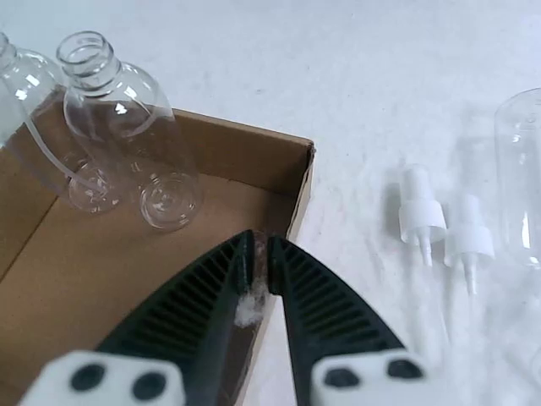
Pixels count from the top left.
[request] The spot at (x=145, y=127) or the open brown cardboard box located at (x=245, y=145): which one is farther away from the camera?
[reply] The open brown cardboard box located at (x=245, y=145).
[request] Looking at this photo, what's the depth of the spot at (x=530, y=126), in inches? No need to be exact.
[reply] That's 10 in.
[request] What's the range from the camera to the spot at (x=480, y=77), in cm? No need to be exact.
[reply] Around 27 cm.
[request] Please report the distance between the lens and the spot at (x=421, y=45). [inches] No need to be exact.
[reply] 11 in or so.
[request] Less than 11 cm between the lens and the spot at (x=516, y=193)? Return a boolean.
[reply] false
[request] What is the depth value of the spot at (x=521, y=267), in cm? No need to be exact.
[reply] It's 20 cm away.
